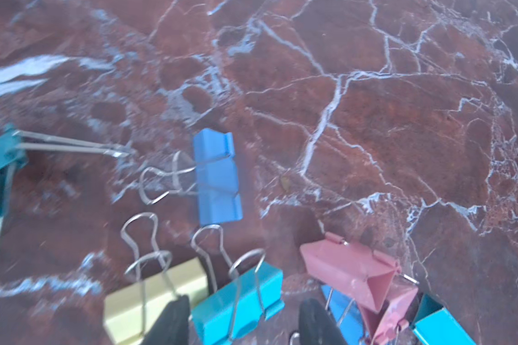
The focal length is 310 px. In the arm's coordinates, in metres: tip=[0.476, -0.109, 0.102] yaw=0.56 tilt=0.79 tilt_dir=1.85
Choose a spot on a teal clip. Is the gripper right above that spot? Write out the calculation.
Teal clip: at (236, 308)
Going straight down, the gripper lands at: (206, 283)
Offset right in the image ≈ 0.014 m
Offset up in the image ≈ -0.011 m
Image right, in the arm's axes = (cos(yaw), sin(yaw)) = (cos(0.56), sin(0.56)) = (0.847, 0.531)
Image up, in the arm's axes = (-sin(yaw), cos(yaw)) = (-0.531, 0.847)
Move = offset right × image right + offset up × image up = 0.014 × (0.847, 0.531) + (-0.011) × (-0.531, 0.847) = (0.018, -0.002) m
New position = tip + move = (0.476, -0.109) + (0.018, -0.002) = (0.494, -0.111) m
Length of the move = √(0.018² + (-0.002)²) = 0.018 m
Lined up (within 0.02 m)? 0.018 < 0.02, so yes
